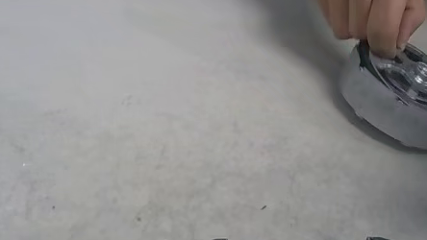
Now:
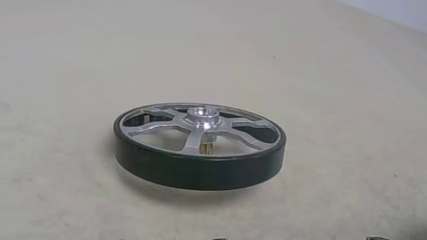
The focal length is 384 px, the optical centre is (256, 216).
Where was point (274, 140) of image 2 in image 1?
moved
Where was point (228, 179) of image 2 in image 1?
moved
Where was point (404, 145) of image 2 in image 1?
hidden
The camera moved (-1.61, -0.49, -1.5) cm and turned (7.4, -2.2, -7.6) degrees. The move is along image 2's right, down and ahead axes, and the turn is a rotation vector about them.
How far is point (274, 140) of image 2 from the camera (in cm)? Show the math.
Same point in image 1: it moved, so can't triangulate
Depth by eye ≈ 20.1 cm
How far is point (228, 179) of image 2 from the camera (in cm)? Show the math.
Same point in image 1: it moved, so can't triangulate
Depth by eye ≈ 16.6 cm
